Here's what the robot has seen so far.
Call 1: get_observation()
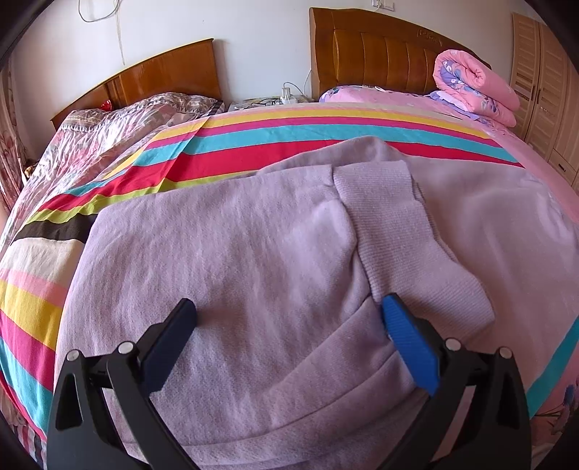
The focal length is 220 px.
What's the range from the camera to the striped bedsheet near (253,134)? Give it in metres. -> 0.306
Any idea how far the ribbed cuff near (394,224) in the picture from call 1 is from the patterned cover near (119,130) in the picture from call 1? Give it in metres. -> 1.337
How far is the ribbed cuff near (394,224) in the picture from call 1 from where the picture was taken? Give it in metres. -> 0.136
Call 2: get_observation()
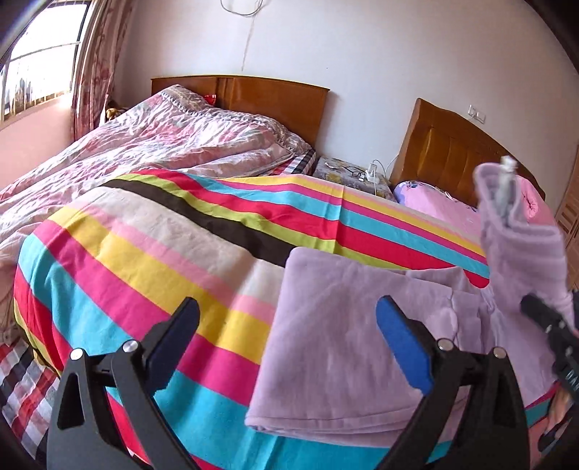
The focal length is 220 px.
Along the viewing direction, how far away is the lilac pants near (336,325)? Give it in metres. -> 0.193
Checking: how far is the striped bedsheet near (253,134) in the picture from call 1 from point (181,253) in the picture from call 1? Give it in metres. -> 0.241
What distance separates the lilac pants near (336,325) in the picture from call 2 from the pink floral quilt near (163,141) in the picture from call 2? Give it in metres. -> 1.279
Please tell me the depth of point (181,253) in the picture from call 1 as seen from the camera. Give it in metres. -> 0.131
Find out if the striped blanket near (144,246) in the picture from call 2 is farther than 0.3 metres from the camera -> nope
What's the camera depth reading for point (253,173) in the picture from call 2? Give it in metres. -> 0.941
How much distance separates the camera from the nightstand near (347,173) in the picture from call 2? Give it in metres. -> 1.311
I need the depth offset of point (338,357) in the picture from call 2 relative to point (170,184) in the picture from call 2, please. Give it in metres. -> -0.173
